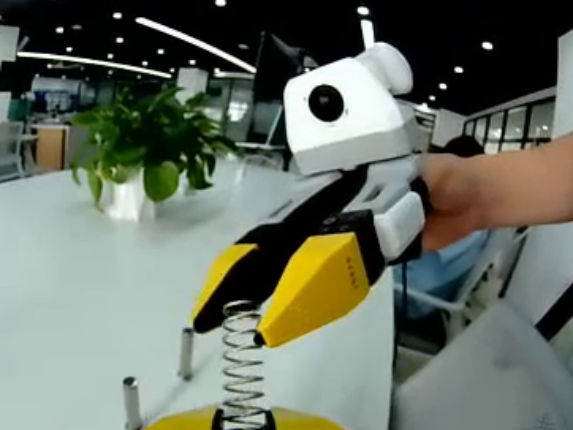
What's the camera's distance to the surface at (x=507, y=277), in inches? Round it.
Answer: 115in
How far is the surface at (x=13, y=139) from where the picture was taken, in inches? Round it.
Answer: 90in
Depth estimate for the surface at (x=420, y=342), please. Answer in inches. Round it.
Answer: 43in
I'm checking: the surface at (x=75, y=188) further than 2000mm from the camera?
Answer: nope
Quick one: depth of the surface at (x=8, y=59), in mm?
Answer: 3766mm
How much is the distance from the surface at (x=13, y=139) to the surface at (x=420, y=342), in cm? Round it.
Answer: 340cm
